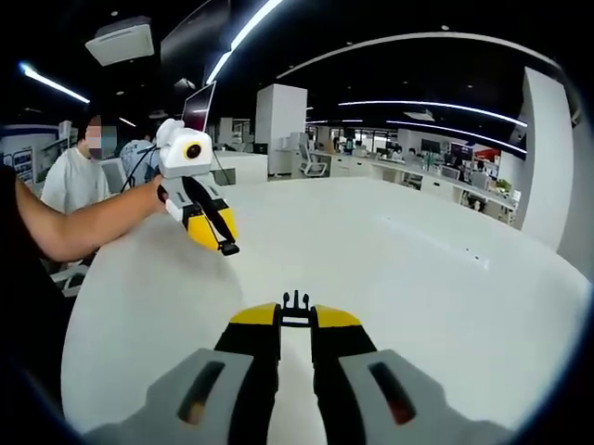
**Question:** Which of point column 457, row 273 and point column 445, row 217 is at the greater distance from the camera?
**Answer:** Point column 445, row 217

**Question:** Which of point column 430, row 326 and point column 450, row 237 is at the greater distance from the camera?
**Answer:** Point column 450, row 237

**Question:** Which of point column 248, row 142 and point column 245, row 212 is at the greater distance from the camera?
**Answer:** Point column 248, row 142

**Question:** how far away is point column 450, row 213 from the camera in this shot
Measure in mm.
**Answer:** ~522 mm

